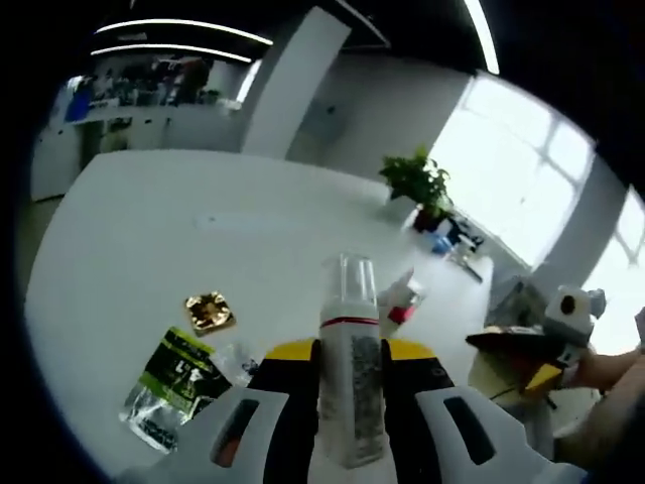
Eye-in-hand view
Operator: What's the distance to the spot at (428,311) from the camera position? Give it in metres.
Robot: 0.490 metres
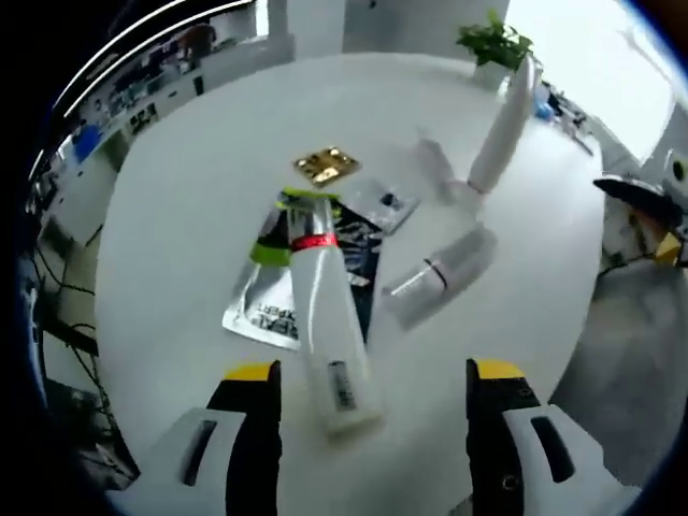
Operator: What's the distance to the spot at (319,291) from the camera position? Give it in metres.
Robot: 0.140 metres
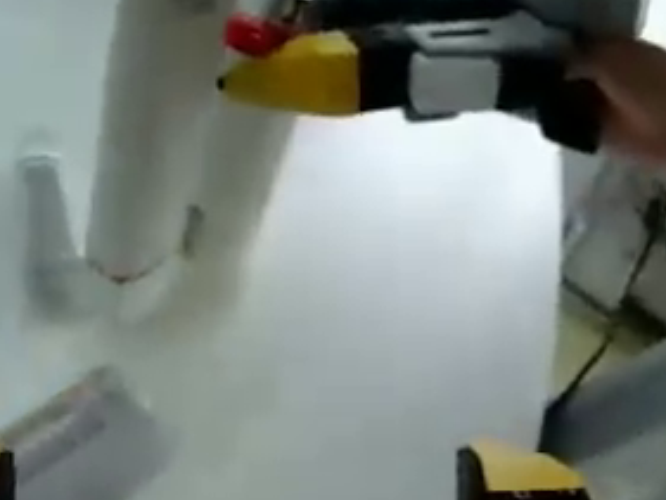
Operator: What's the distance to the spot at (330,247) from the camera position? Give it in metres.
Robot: 0.313 metres
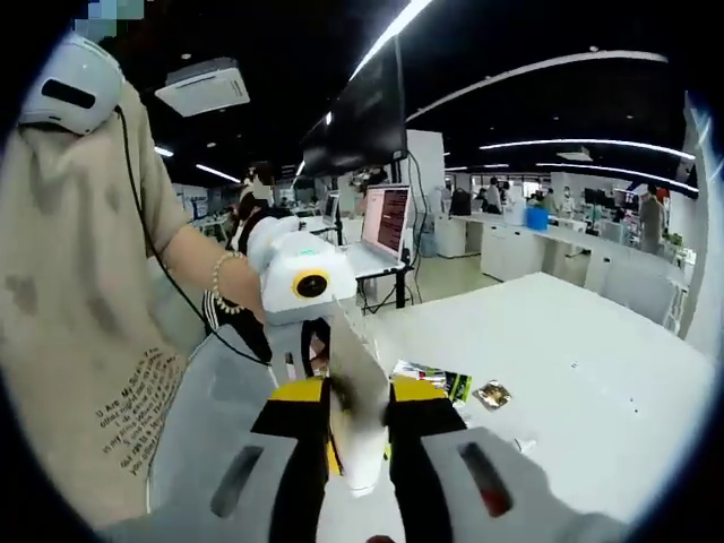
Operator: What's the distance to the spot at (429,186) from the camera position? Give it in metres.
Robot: 4.313 metres
